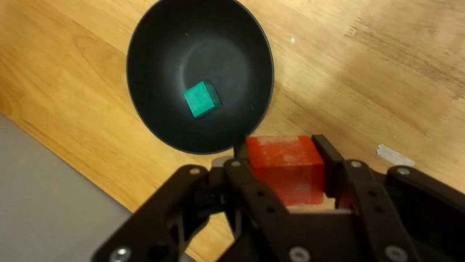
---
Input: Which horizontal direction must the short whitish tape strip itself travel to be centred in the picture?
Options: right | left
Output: left
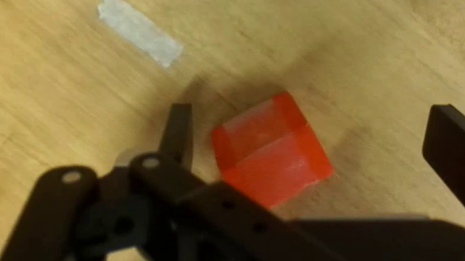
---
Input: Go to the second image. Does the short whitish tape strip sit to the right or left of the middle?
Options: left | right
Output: left
